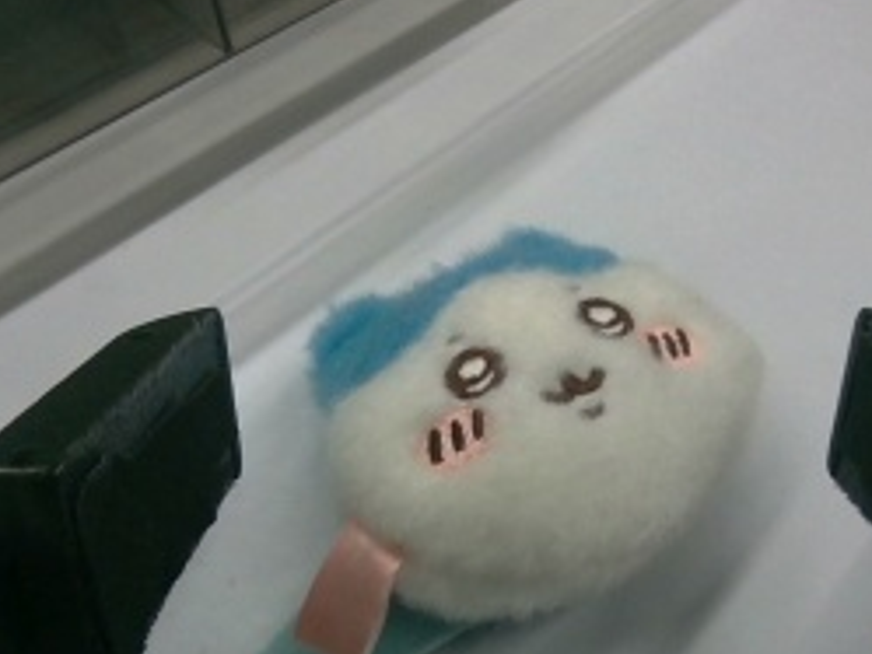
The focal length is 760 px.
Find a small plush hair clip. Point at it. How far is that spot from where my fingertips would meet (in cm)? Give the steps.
Where the fingertips would meet: at (517, 345), depth ≈ 10.8 cm
Small plush hair clip: at (537, 386), depth ≈ 10.0 cm
Forward = object depth - fingertip depth = 10.0 - 10.8 = -0.8 cm
Right of the fingertips ≈ 0.2 cm
Down from the fingertips ≈ 0.6 cm
Distance = sqrt(forward^2 + right^2 + down^2) = sqrt((-0.8)^2 + 0.2^2 + 0.6^2) = 1.0 cm
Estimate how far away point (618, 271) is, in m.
0.114
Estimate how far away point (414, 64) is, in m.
0.189
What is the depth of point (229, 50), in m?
0.194
